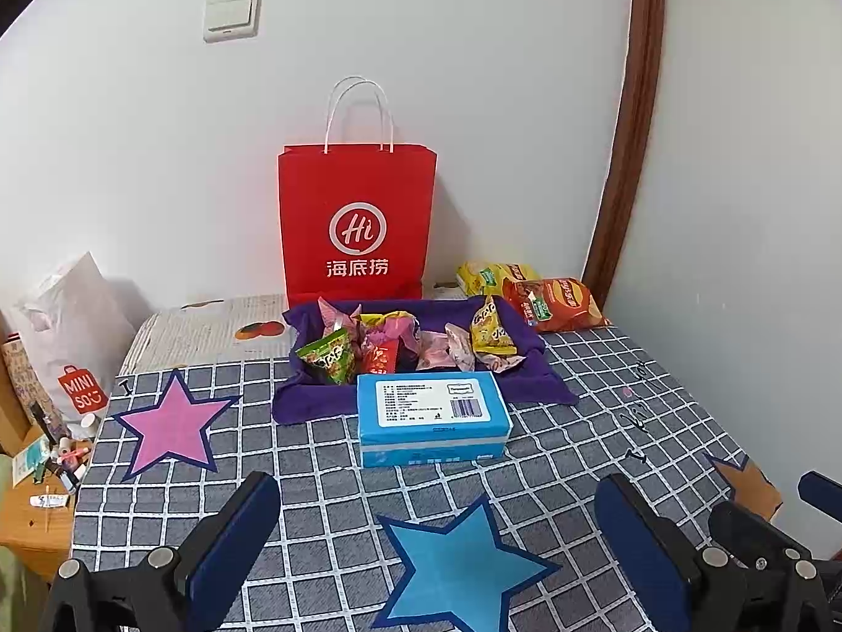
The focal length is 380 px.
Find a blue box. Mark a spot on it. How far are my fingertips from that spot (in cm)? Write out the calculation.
Where the fingertips would meet: at (436, 466), depth ≈ 13.1 cm
Blue box: at (414, 419), depth ≈ 37.5 cm
Forward = object depth − fingertip depth = 37.5 − 13.1 = 24.4 cm
Right of the fingertips ≈ -2.2 cm
Down from the fingertips ≈ 1.7 cm
Distance = √(forward² + right² + down²) = √(24.4² + (-2.2)² + 1.7²) = 24.6 cm
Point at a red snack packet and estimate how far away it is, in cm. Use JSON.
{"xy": [552, 304], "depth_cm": 63.9}
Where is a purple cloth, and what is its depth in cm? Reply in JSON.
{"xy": [301, 399], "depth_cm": 41.9}
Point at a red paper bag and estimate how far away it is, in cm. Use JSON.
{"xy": [352, 204], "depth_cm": 49.6}
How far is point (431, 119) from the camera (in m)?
0.559
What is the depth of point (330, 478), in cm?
37.0
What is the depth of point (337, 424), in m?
0.431
